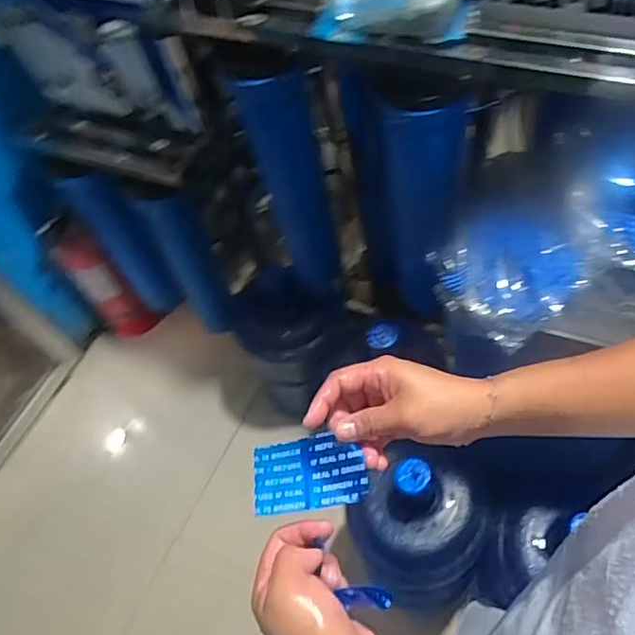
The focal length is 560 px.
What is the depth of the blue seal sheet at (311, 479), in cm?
40.9
